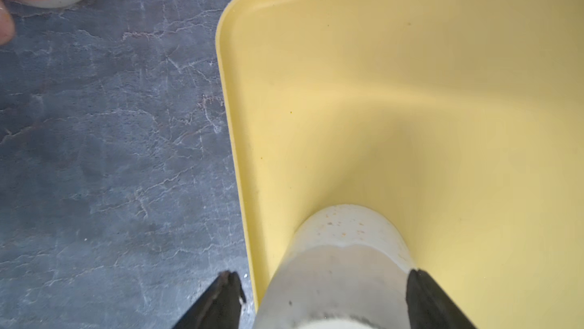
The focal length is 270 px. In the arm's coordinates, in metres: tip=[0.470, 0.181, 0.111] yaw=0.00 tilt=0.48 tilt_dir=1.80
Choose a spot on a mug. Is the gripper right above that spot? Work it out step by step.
Mug: pixel (339, 288)
Spot straight below the gripper: (328, 244)
Offset right in the image ≈ 0.006 m
Offset up in the image ≈ -0.009 m
Image right, in the arm's axes = (cos(yaw), sin(yaw)) = (cos(0.00), sin(0.00)) = (1.000, 0.000)
Image up, in the arm's axes = (-sin(yaw), cos(yaw)) = (0.000, 1.000)
Move = offset right × image right + offset up × image up = 0.006 × (1.000, 0.000) + (-0.009) × (0.000, 1.000) = (0.006, -0.009) m
Goal = tip + move = (0.470, 0.181) + (0.006, -0.009) = (0.476, 0.172) m
Length of the move = √(0.006² + (-0.009)²) = 0.011 m
Lined up (within 0.02 m)? 0.011 < 0.02, so yes
